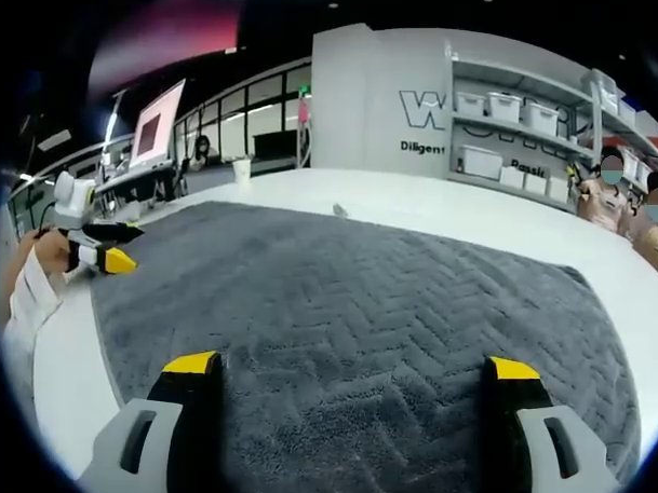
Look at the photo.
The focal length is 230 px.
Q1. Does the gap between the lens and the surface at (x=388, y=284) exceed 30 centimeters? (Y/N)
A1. N

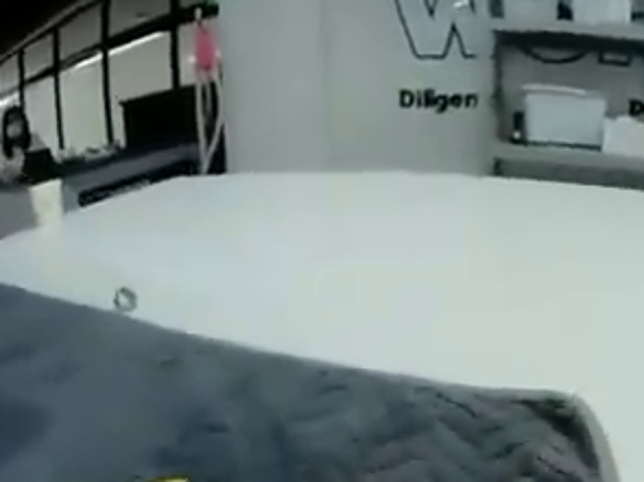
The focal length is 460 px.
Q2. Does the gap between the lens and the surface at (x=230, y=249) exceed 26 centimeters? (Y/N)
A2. Y

